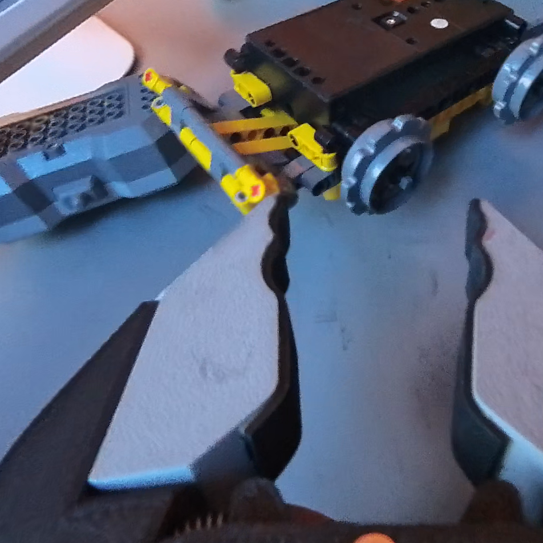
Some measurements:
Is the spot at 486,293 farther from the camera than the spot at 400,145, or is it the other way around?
spot at 400,145
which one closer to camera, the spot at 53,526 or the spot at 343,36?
spot at 53,526
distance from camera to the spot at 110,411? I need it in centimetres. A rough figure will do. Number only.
8
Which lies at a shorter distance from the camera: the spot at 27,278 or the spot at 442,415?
spot at 442,415
